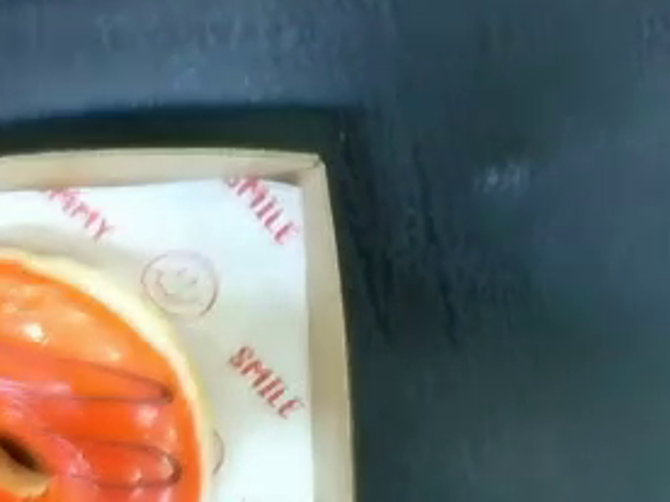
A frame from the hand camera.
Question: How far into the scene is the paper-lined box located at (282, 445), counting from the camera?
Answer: About 20.6 cm.

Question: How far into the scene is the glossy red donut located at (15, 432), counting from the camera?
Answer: About 17.5 cm.

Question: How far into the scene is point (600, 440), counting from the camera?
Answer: About 21.2 cm.

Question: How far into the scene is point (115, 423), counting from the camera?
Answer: About 17.3 cm.

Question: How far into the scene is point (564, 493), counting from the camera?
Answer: About 21.7 cm.

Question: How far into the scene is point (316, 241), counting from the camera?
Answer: About 18.6 cm.

